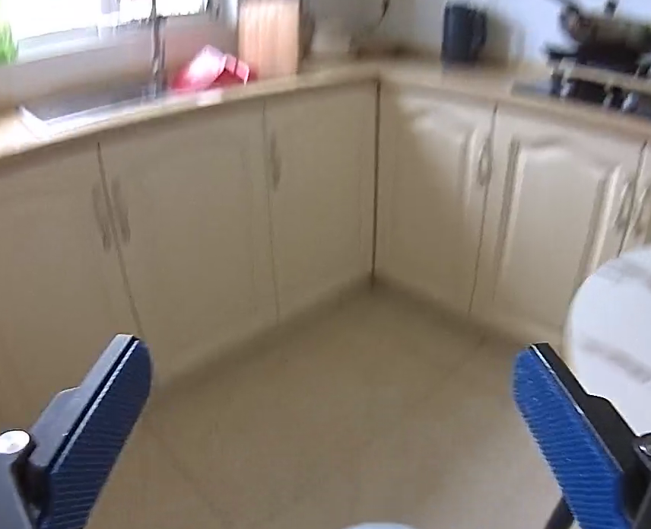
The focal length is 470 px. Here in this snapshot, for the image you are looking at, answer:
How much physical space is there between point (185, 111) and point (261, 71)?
60.0 centimetres

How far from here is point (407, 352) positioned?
1.588 meters

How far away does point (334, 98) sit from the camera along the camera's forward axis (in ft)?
4.372

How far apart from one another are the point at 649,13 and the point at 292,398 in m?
1.703

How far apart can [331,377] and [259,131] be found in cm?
77.3

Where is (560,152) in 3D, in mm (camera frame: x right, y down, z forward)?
(603, -276, 1128)

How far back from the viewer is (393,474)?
117.2cm

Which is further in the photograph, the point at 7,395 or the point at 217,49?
the point at 217,49

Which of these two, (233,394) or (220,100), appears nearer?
(220,100)

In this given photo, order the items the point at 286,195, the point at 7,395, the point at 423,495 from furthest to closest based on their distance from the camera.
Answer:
1. the point at 286,195
2. the point at 423,495
3. the point at 7,395

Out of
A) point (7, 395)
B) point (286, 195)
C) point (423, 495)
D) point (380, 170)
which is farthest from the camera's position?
point (380, 170)

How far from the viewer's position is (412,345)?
1.612 meters

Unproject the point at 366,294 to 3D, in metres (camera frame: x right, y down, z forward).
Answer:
(0.159, 0.116, 1.880)

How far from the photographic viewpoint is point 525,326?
144.4 cm

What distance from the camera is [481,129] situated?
1.284m

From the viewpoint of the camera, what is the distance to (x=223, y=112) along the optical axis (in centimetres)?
109.3

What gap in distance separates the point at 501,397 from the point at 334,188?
2.692 feet

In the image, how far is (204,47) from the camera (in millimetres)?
1529

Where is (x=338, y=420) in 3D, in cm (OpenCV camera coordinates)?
(3.4, 44.5, 134.3)

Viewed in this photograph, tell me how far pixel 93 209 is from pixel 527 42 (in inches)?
61.71

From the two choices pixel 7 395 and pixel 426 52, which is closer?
pixel 7 395

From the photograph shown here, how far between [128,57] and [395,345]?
1288mm

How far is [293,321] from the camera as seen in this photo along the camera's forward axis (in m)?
1.718
